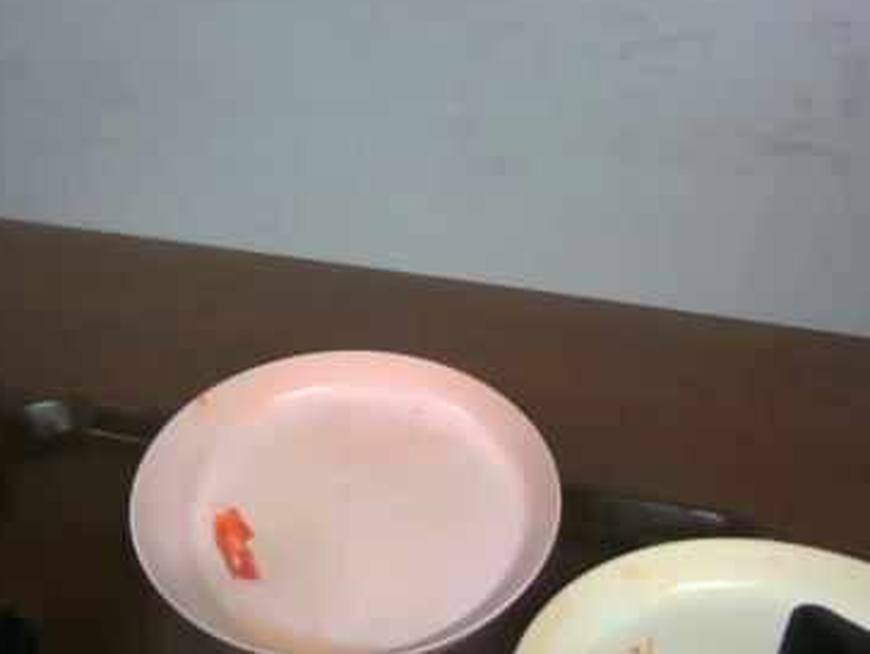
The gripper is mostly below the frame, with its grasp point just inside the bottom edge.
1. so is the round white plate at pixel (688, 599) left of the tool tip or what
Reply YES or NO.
NO
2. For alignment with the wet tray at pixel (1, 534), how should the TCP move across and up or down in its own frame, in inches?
left by 7.1, down by 5.8
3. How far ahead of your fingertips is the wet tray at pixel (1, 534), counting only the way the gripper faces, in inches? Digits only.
8.3
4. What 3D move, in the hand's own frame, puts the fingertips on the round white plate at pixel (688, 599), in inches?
right by 4.4, down by 5.7, forward by 6.7
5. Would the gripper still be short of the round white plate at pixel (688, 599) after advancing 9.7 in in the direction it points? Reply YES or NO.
NO
